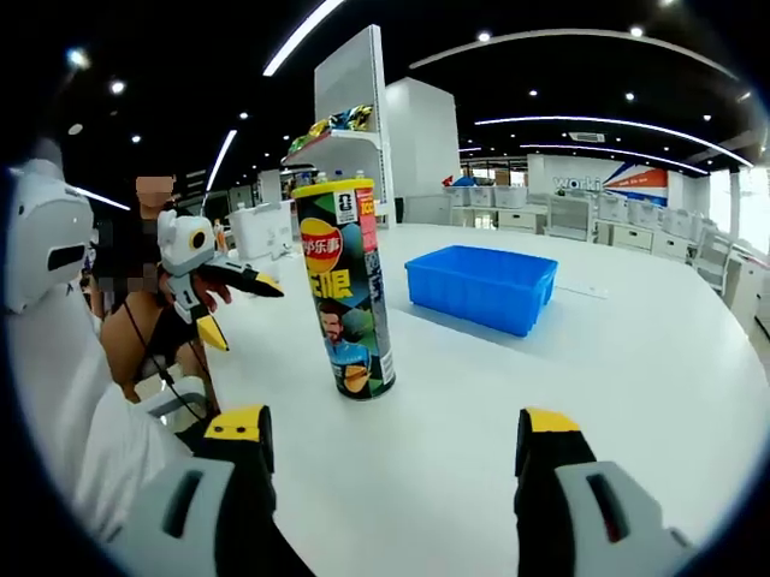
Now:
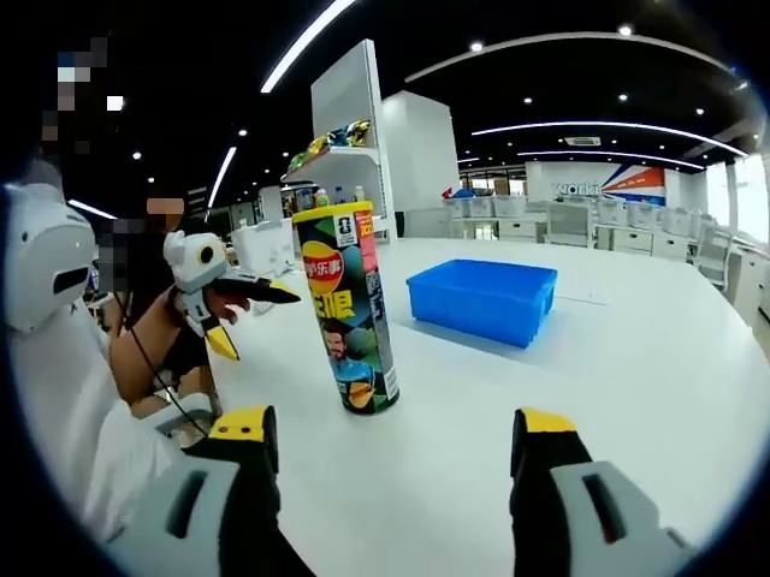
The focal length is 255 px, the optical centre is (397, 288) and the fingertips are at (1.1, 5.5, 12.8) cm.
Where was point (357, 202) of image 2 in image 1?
[358, 179]
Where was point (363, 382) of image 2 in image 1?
[359, 366]
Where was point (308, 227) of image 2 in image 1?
[307, 204]
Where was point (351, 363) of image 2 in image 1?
[348, 345]
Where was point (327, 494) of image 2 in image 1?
[321, 482]
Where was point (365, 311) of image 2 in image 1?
[363, 292]
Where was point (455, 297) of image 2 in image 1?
[454, 283]
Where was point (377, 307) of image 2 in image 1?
[375, 288]
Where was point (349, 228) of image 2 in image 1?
[349, 206]
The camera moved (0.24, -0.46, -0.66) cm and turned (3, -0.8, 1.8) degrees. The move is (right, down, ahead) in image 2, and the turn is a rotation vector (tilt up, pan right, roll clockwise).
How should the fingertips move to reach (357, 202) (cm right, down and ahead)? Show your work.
Match in image 1: (358, 179)
Lens distortion: small
Without the rotation = (358, 179) rotated by (-3, 0.8, -1.8) degrees = (359, 196)
Parallax in y = 196 - 202 = -6 px, too small to triangulate
Depth by eye: about 18.6 cm
Right of the camera: about -3.1 cm
Down from the camera: about -6.6 cm
From the fingertips = (right, down, depth) - fingertips = (-3.1, -6.6, 18.6) - (1.1, 5.5, 12.8) = (-4.2, -12.1, 5.8) cm
Would closing now pinch that exact spot? no
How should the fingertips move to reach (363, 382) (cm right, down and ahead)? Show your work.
Match in image 1: (359, 366)
Lens distortion: small
Without the rotation = (359, 366) rotated by (-3, 0.8, -1.8) degrees = (365, 382)
Parallax in x = 365 - 363 = 2 px, too small to triangulate
Depth by eye: about 22.9 cm
Right of the camera: about -3.2 cm
Down from the camera: about 9.0 cm
From the fingertips = (right, down, depth) - fingertips = (-3.2, 9.0, 22.9) - (1.1, 5.5, 12.8) = (-4.3, 3.5, 10.1) cm
Would closing now pinch that exact spot? no
